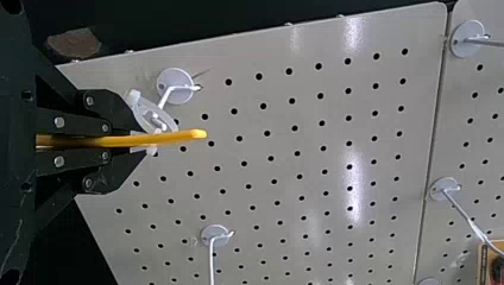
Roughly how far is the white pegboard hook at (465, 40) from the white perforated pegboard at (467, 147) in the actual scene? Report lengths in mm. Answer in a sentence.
I'd say 125 mm.

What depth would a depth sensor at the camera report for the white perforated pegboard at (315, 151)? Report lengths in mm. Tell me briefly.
Maybe 278 mm.

